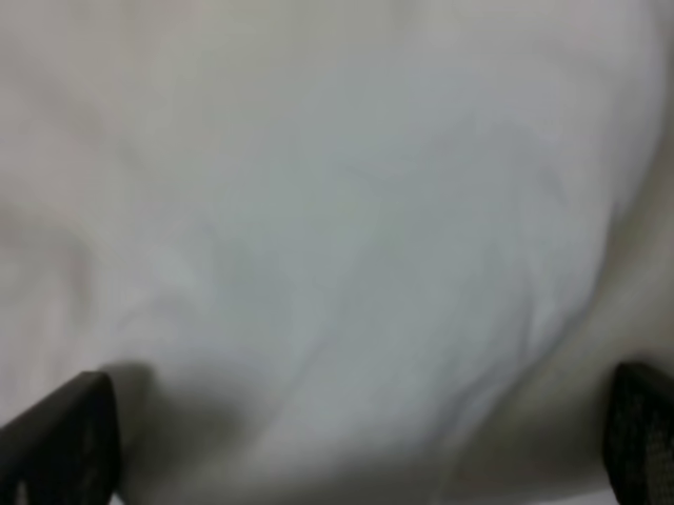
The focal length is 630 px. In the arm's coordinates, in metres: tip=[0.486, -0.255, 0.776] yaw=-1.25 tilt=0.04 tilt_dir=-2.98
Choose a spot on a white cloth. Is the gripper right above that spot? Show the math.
White cloth: pixel (331, 213)
Going straight down, the gripper lands at: (358, 409)
Gap right in the image ≈ -0.006 m
Gap up in the image ≈ 0.034 m
Image right, in the arm's axes = (cos(yaw), sin(yaw)) = (cos(-1.25), sin(-1.25)) = (0.315, -0.949)
Image up, in the arm's axes = (-sin(yaw), cos(yaw)) = (0.949, 0.315)
Move = gap right * image right + gap up * image up = -0.006 * (0.315, -0.949) + 0.034 * (0.949, 0.315) = (0.030, 0.016) m
New position = tip + move = (0.486, -0.255) + (0.030, 0.016) = (0.516, -0.239) m
Distance to move = sqrt(0.030^2 + 0.016^2) = 0.034 m
Lined up (within 0.02 m)? 0.034 >= 0.02, so no
